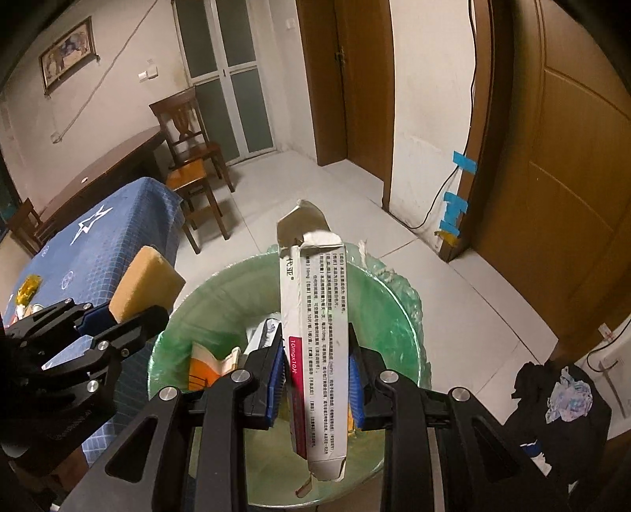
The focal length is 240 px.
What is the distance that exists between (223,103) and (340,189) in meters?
1.48

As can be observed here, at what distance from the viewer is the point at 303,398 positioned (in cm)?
9.4

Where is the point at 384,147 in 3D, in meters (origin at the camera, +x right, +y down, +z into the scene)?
(0.503, -0.894, 1.583)

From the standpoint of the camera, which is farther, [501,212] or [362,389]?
[501,212]

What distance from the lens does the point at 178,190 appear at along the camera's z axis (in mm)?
1248

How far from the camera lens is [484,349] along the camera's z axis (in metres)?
0.88

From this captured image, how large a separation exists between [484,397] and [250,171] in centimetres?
252.7

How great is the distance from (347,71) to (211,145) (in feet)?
4.29

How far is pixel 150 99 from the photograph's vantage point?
53.80 inches

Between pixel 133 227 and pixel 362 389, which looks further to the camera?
pixel 133 227

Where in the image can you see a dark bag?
(581, 440)

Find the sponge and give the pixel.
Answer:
(146, 284)

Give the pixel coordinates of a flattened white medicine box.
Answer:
(315, 338)

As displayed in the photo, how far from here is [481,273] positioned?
114.6 cm

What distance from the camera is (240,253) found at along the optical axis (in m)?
1.49

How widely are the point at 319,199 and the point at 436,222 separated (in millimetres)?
890

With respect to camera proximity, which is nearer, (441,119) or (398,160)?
(441,119)

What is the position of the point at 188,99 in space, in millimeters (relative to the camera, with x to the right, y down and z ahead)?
(-1139, -1494, 1528)

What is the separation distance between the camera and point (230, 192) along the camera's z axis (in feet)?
6.57

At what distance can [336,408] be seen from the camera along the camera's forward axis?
94 millimetres
